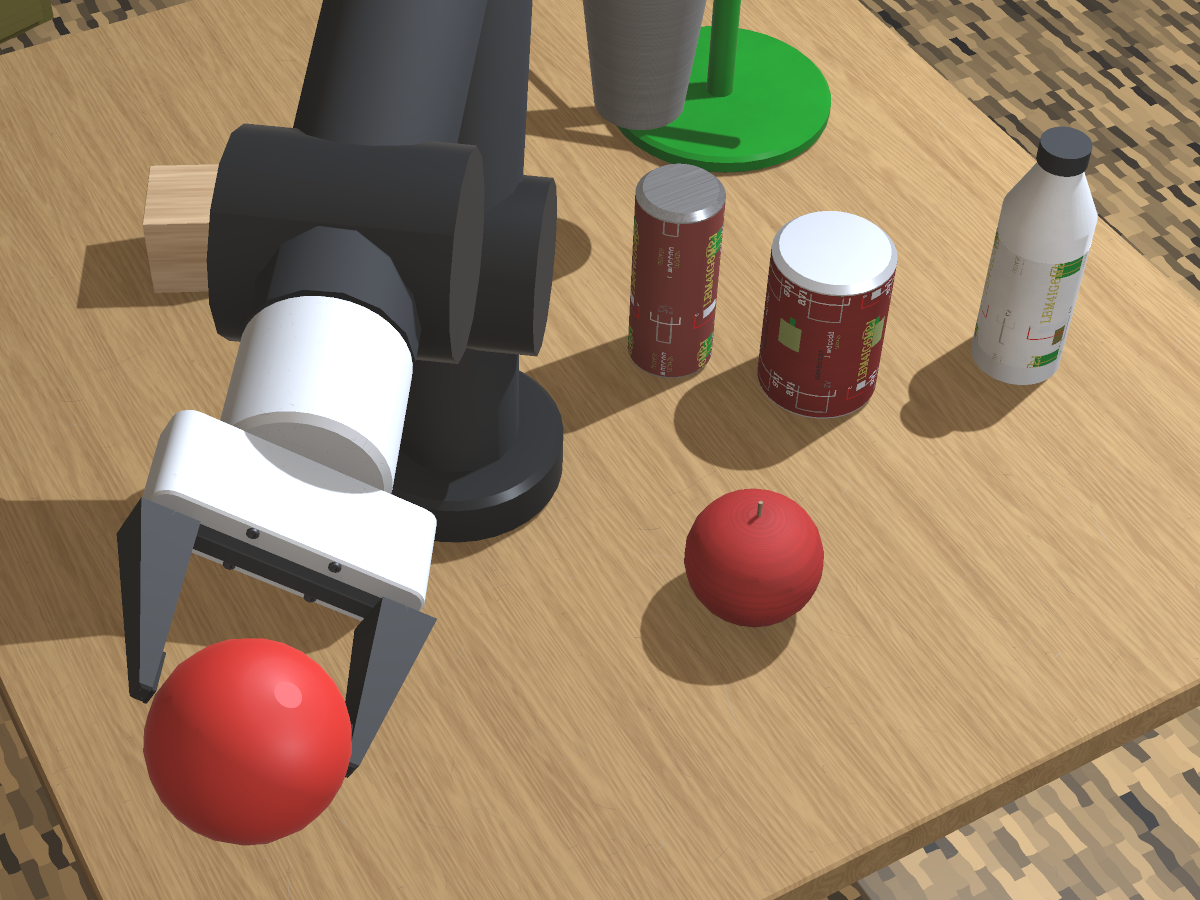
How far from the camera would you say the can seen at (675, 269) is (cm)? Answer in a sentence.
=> The camera is separated from the can seen at (675, 269) by 120.7 cm.
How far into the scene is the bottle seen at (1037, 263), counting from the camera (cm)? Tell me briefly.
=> The bottle seen at (1037, 263) sits 121.0 cm from the camera.
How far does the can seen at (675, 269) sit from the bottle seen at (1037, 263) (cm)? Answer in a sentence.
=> Measured point to point, the bottle seen at (1037, 263) and the can seen at (675, 269) are 21.4 cm apart.
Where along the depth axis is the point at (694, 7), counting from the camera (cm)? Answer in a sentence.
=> Measured from the camera, the point at (694, 7) is 121.9 cm away.
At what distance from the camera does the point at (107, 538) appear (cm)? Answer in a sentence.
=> The camera is separated from the point at (107, 538) by 117.7 cm.
